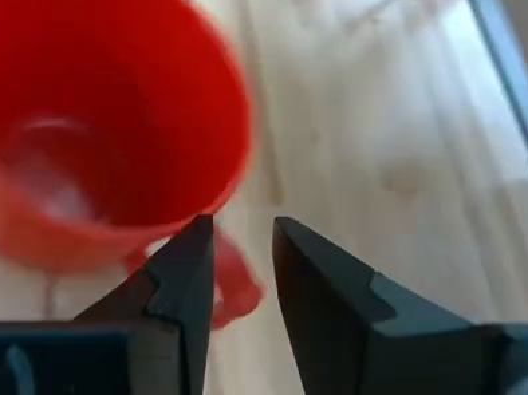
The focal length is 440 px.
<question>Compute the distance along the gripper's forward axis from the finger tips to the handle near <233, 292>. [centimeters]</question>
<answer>About 0.8 cm</answer>
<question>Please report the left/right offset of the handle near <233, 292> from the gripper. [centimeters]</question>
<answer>Left by 0.2 cm</answer>
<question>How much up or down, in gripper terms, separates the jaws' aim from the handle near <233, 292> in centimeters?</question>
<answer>Down by 2.4 cm</answer>
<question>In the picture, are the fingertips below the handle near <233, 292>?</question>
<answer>No</answer>
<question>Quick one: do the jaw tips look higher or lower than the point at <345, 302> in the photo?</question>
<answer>Higher</answer>
